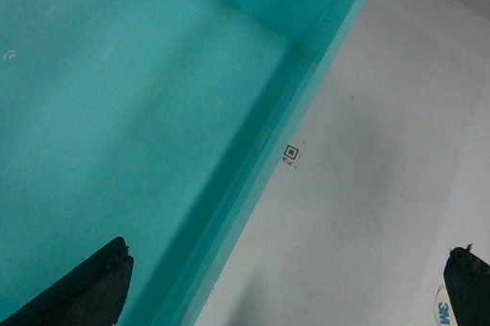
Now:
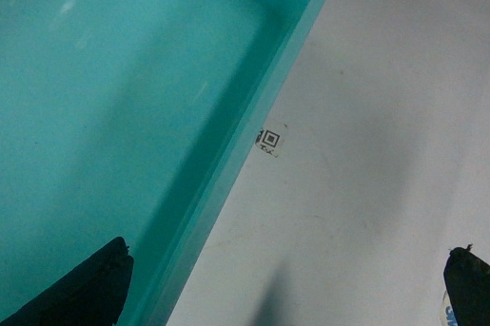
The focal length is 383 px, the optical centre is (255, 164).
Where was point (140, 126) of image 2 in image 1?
[180, 138]
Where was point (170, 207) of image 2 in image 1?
[205, 207]
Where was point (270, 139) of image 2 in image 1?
[291, 152]
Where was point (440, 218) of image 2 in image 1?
[434, 225]
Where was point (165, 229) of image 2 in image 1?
[200, 225]
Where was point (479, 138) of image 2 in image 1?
[470, 157]
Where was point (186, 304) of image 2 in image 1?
[217, 288]
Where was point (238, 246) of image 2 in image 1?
[261, 242]
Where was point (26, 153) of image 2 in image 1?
[87, 157]
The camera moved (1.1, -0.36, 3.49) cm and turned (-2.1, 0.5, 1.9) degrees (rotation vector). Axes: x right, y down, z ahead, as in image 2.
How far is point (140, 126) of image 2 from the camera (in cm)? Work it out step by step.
Same point in image 1: (180, 138)
Lens distortion: small
With the camera's turn undone = (180, 138) rotated by (2.1, -0.5, -1.9) degrees = (175, 126)
Disparity in x = 175 - 140 = 35 px
Pixels from centre = 175 - 255 = -80 px
Depth = (focal length * move right - pixels from centre * move ahead) / disparity = (383 * 1.1 - (-80) * 3.49) / 35 = (421.3 - (-279.2)) / 35 = 700.5 / 35 = 20.0 cm
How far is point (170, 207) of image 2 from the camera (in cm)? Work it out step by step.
Same point in image 1: (205, 207)
Lens distortion: small
With the camera's turn undone = (205, 207) rotated by (2.1, -0.5, -1.9) degrees = (203, 195)
Disparity in x = 203 - 170 = 33 px
Pixels from centre = 203 - 255 = -52 px
Depth = (focal length * move right - pixels from centre * move ahead) / disparity = (383 * 1.1 - (-52) * 3.49) / 33 = (421.3 - (-181.48)) / 33 = 602.78 / 33 = 18.3 cm
